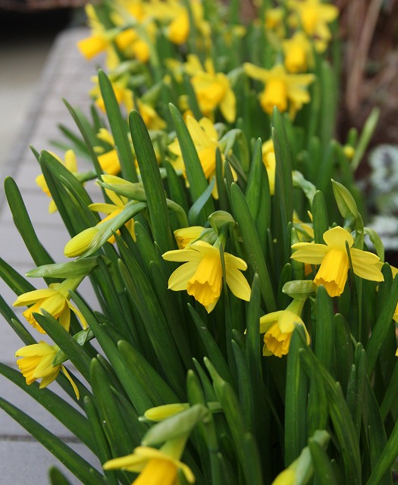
How far is the daffodil petal at 33,296 from where the picture was taken in cm? Answer: 68.0
Where along the depth axis is the green leaf at 151,183, counting from the camera in cm? Answer: 68.4
depth of point 309,407
Measure in cm. Answer: 62.6
